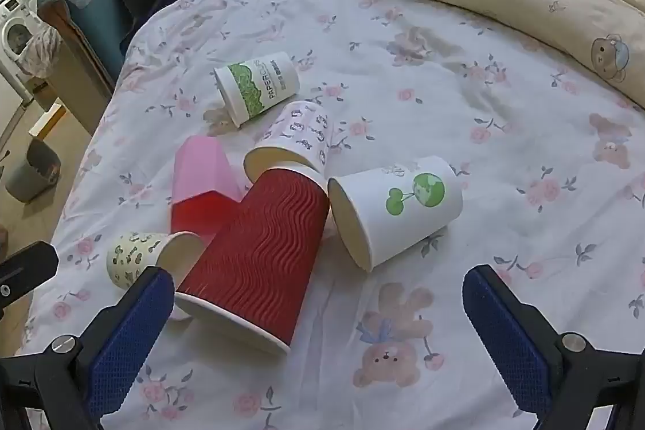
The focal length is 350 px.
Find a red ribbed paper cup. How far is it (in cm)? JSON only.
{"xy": [247, 282], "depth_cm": 19.9}
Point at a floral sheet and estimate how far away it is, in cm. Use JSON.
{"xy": [607, 226], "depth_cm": 20.8}
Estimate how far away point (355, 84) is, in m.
0.40
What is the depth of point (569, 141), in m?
0.27
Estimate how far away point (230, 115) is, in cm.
39.1
